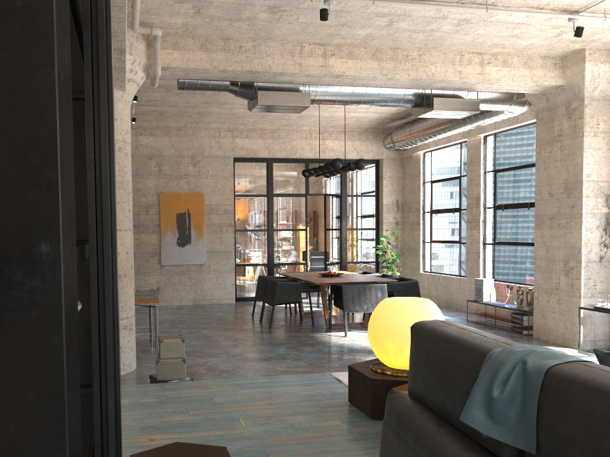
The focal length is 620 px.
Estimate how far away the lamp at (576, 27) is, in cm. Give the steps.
Edges: (572, 16), (580, 37)
Actual span ≈ 22.9 cm
Span in the image = sqrt((580 - 572)^2 + (37 - 16)^2) = 22 px
Distance = focal length * actual span / span in the image = 620 * 22.9 / 22 = 645.4 cm
